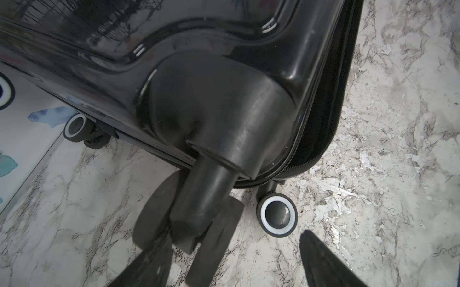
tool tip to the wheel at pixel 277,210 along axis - 10 centimeters.
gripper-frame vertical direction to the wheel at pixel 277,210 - Down.
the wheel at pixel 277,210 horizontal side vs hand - Right.
